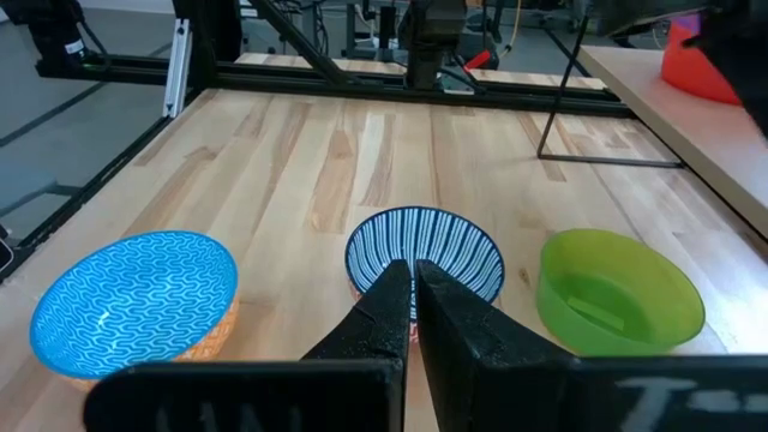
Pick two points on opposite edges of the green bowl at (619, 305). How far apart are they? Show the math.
Actual size ≈ 11.4 cm
Opposite edges: (538, 292), (696, 292)
Apparent size = 696 - 538 = 158 px
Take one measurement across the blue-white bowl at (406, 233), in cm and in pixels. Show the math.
Actual size ≈ 11.5 cm
Opposite edges: (347, 247), (500, 257)
Apparent size = sqrt((500 - 347)^2 + (257 - 247)^2) = 153 px
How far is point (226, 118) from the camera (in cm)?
56.9
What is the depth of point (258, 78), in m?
0.654
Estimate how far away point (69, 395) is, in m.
0.249
